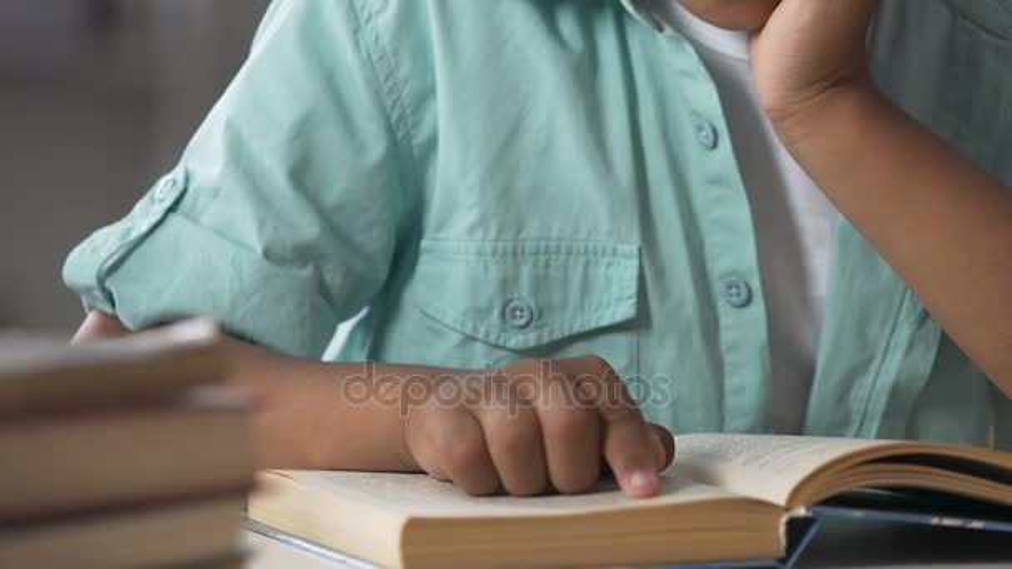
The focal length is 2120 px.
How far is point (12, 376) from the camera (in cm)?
38.1
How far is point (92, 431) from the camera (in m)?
0.385
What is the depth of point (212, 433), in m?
0.392
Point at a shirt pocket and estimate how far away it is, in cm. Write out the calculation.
Position in the image: (521, 303)
Endpoints: (395, 320), (638, 296)
Size in pixels = √((638 - 395)² + (320 - 296)²) = 244 px
True size ≈ 9.0 cm
Depth = focal length × true size / size in pixels = 2120 × 9.0 / 244 = 78.2 cm
